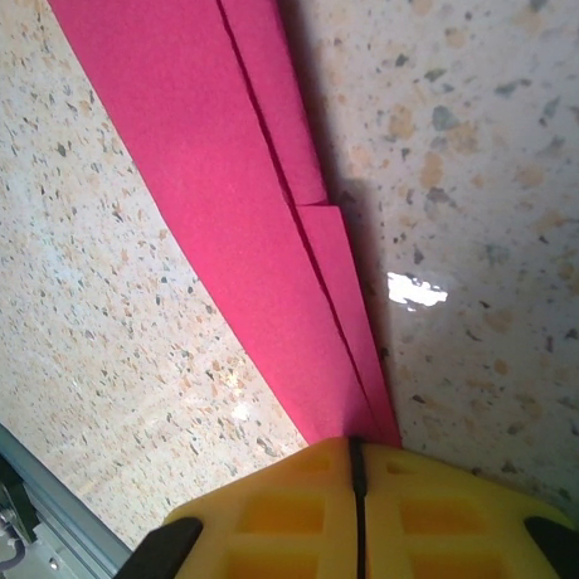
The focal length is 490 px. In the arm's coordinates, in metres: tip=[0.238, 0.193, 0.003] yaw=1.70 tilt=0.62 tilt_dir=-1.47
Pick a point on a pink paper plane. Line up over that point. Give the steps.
Pink paper plane: at (247, 225)
Where the gripper would land: (365, 462)
Error right in the picture ≈ -0.023 m
Error up in the picture ≈ 0.043 m
Picture right, in the arm's axes = (cos(yaw), sin(yaw)) = (cos(1.70), sin(1.70)) = (-0.129, 0.992)
Picture up, in the arm's axes = (-sin(yaw), cos(yaw)) = (-0.992, -0.129)
Move = error right * picture right + error up * picture up = -0.023 * (-0.129, 0.992) + 0.043 * (-0.992, -0.129) = (-0.040, -0.028) m
New position = tip + move = (0.238, 0.193) + (-0.040, -0.028) = (0.198, 0.165) m
Distance to move = sqrt((-0.040)^2 + (-0.028)^2) = 0.049 m
Lined up before the move (within 0.02 m)? 0.049 >= 0.02, so no
